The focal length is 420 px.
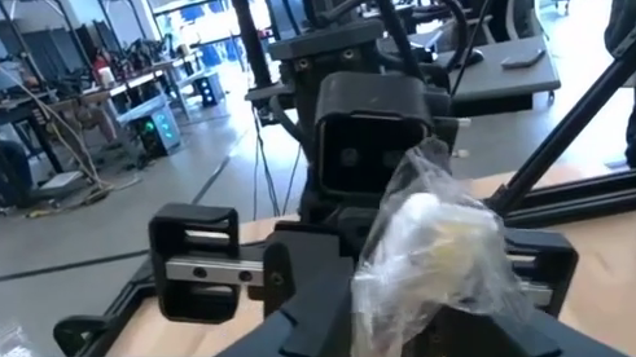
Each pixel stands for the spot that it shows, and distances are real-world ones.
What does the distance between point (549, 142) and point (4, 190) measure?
184.65 inches

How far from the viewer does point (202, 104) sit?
5700 millimetres

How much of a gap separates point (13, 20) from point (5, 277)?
7.726 feet

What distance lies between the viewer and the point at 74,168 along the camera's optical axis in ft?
14.738

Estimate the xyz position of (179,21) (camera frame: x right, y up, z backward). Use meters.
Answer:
(-1.583, 1.805, -5.042)

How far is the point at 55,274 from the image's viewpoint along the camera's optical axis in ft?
9.033

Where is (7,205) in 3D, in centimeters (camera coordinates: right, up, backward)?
(-287.6, -25.4, -409.5)

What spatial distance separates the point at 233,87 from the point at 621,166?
17.953 ft

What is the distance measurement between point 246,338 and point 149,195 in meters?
3.875

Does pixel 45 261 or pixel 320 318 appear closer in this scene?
pixel 320 318

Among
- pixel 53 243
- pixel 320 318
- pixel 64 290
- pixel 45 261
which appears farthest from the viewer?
pixel 53 243

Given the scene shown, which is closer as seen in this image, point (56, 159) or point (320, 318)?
point (320, 318)

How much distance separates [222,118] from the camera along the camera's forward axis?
5.504 m

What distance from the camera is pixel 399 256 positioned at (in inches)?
3.29

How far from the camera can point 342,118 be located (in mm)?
173

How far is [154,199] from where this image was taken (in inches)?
141.11

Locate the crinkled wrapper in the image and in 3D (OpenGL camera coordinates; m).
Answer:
(386, 336), at (0.015, -0.034, -0.087)

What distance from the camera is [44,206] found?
13.254ft
